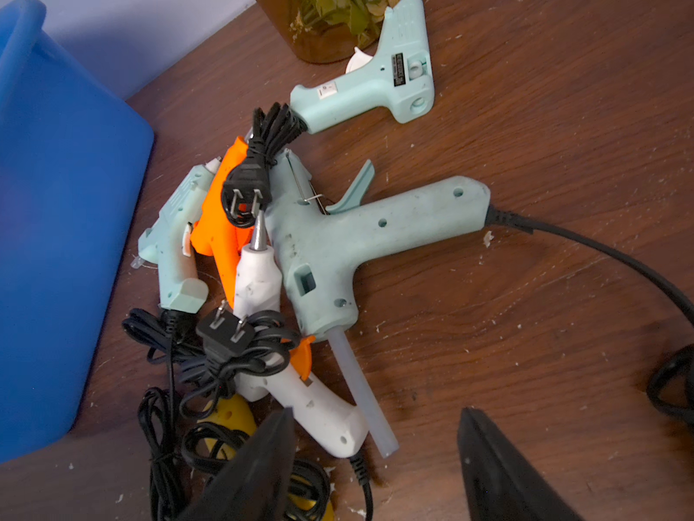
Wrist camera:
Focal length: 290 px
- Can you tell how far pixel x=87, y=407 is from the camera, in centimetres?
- 31.4 centimetres
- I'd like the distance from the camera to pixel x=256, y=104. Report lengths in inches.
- 12.8 inches
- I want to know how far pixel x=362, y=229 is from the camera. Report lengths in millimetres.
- 195 millimetres
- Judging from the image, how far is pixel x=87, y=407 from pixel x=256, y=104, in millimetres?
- 342 millimetres
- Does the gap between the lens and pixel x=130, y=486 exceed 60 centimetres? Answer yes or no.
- no
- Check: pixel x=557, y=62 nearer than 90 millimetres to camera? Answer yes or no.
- no
